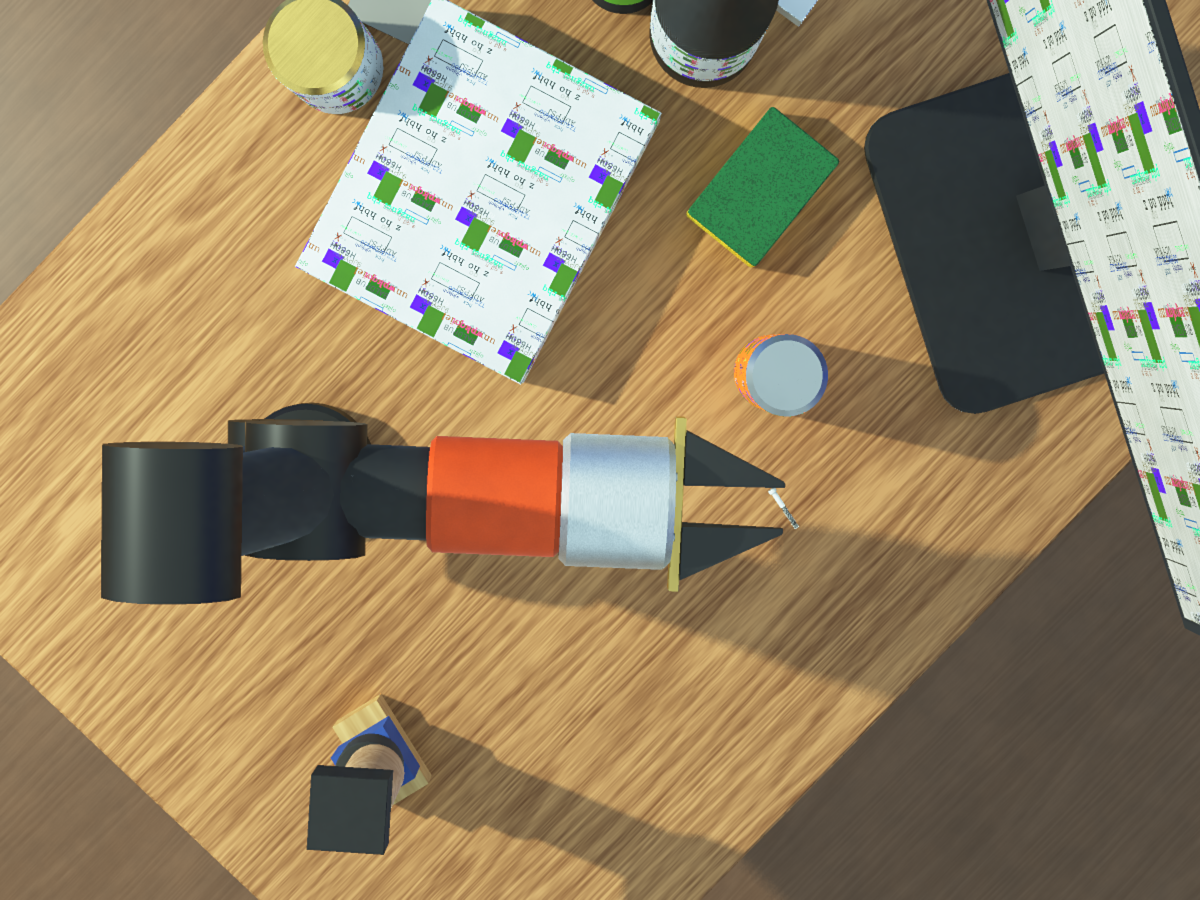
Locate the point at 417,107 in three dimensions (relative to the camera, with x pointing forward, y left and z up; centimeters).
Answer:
(142.1, 12.3, 23.0)

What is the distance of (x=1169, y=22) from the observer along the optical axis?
1.001m

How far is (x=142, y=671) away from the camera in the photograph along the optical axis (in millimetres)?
1504

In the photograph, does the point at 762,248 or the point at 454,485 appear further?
the point at 762,248

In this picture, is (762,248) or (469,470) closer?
(469,470)

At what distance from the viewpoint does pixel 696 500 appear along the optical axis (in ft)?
4.911

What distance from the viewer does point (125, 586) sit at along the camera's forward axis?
101.2cm

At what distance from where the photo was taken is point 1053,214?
1381 mm

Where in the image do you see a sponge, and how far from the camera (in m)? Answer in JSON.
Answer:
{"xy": [762, 187], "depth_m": 1.450}

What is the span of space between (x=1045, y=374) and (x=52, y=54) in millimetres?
1158

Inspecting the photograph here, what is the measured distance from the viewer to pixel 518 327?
1.429 m

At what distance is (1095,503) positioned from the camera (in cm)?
218.1

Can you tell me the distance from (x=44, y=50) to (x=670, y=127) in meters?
0.933

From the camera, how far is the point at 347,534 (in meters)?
1.175

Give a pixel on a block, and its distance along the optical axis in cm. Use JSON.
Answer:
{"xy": [349, 809], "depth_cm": 129.2}

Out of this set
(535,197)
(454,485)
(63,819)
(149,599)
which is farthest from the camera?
(63,819)

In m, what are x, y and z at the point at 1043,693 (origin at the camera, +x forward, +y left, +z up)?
(2.192, -0.459, -0.252)

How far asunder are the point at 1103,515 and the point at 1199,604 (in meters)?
0.908

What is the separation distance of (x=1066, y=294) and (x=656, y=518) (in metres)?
0.456
